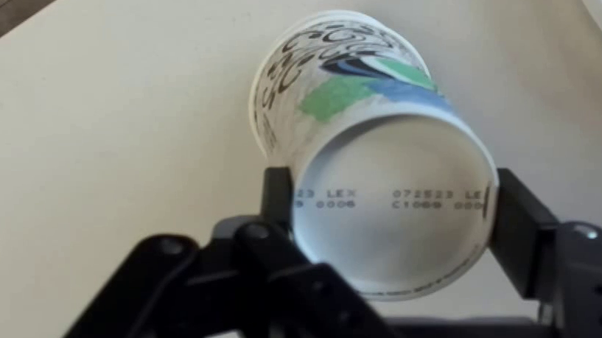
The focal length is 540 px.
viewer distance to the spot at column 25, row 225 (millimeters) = 323
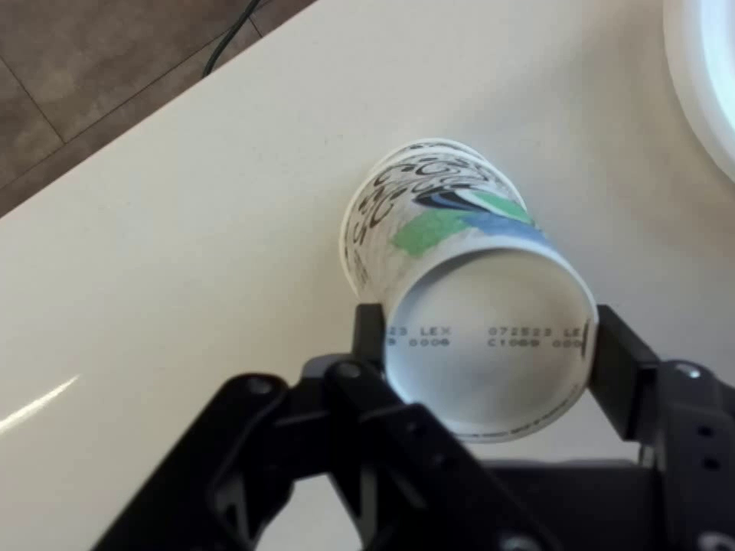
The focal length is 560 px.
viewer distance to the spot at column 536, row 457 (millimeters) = 331
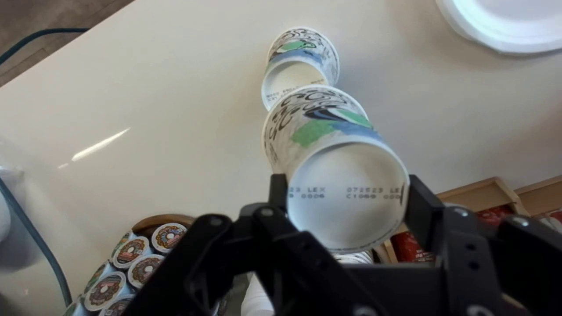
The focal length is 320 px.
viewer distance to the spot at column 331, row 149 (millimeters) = 150
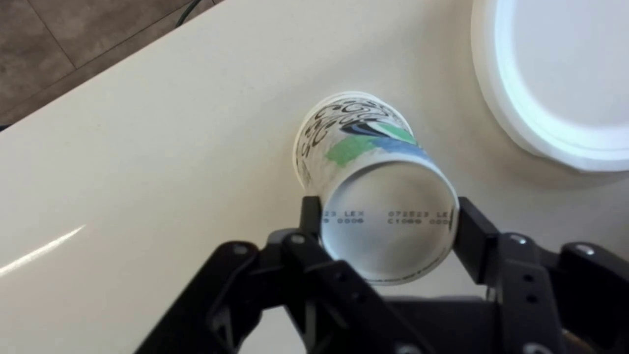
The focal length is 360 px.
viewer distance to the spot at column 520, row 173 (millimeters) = 286
